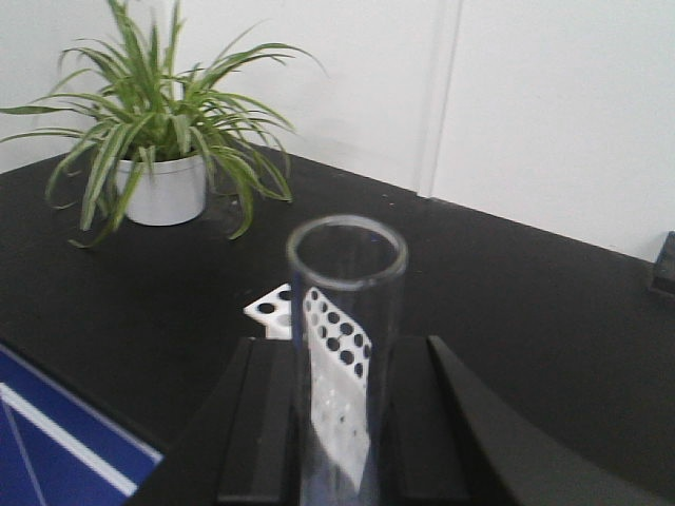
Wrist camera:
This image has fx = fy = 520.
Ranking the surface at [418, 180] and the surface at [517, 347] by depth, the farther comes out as the surface at [418, 180].
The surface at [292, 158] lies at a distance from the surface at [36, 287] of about 62.5 cm.
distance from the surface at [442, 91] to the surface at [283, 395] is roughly 96.1 cm
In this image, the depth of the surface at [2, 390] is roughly 86.8 cm.
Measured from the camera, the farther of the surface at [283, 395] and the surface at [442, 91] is the surface at [442, 91].
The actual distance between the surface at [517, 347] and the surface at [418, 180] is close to 47.6 cm.
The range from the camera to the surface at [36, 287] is 75.5 cm.
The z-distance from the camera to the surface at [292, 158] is 122.2 cm.
